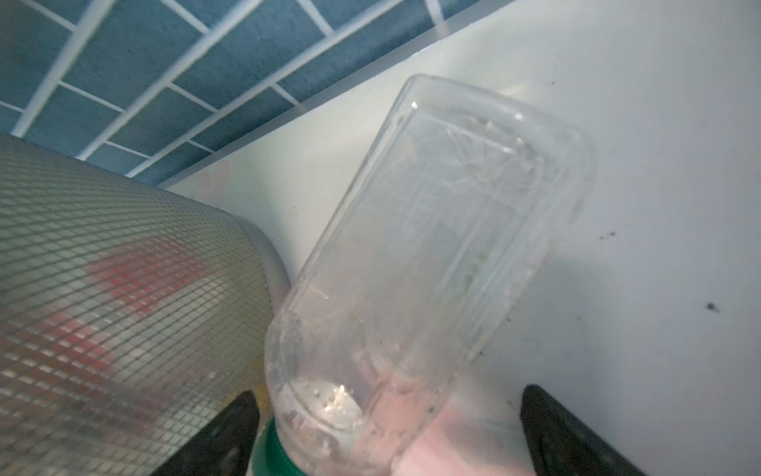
Give the lateral move that would center the gripper on the bin located at (103, 288). Measure in cm. Number only. Positive means right.
Answer: -9
Which vertical adjustment, up or down in the camera picture, aims the jaws straight at the bin located at (103, 288)?
Answer: up
